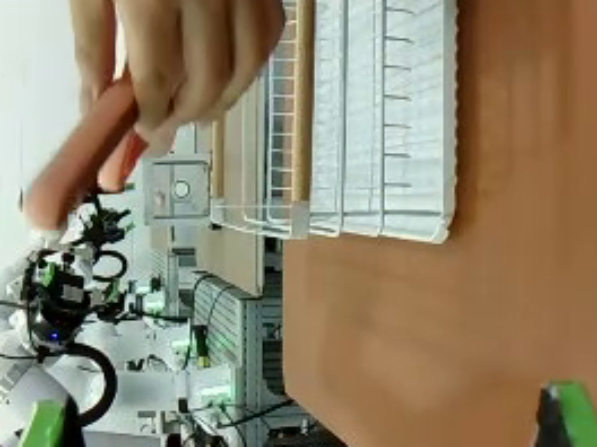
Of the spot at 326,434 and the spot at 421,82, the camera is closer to the spot at 421,82.
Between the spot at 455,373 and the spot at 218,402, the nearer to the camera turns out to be the spot at 455,373.
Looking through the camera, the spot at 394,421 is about 80.2 cm away.
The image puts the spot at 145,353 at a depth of 306.5 cm.
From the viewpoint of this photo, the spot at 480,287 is 64.1 cm away.
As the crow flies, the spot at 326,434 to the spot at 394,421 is 166.9 cm.
